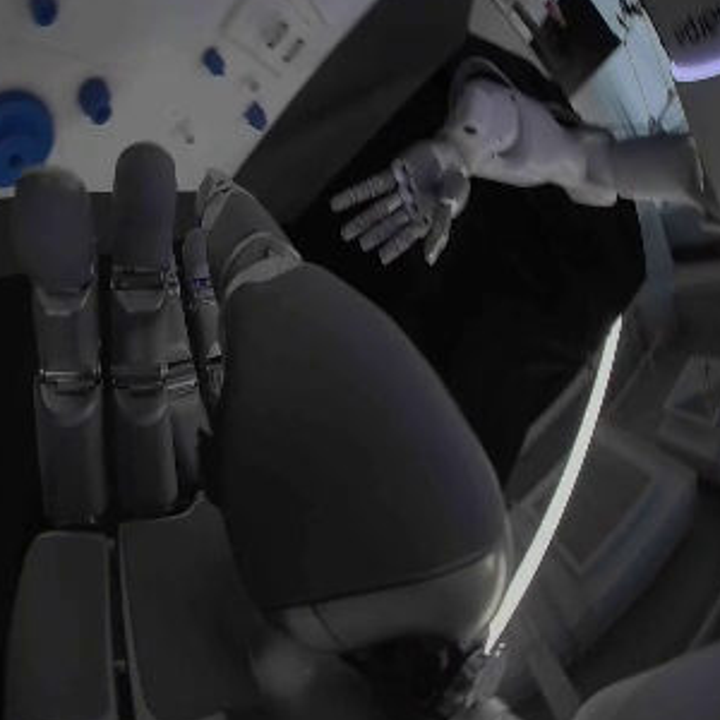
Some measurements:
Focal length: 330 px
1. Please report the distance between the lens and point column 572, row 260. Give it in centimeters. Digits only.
125.0
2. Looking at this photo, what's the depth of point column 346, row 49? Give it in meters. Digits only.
0.328
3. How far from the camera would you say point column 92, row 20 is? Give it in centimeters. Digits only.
8.7
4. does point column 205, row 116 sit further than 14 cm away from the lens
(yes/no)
Yes.
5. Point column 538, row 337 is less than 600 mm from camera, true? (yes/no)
No.
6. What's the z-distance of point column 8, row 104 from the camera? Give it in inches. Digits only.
3.1
